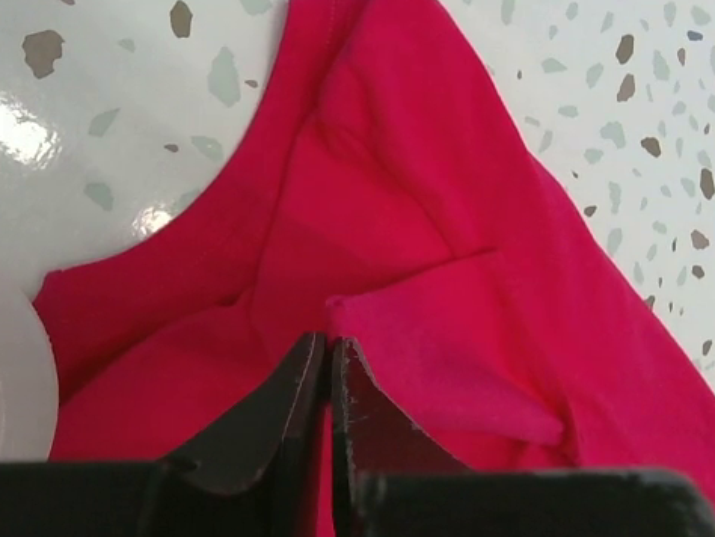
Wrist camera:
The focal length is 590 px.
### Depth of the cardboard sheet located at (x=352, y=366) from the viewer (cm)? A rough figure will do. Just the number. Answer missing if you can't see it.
missing

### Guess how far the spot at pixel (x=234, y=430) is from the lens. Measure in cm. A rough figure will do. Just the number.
9

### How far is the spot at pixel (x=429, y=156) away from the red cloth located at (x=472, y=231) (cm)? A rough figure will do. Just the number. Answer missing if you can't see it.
4

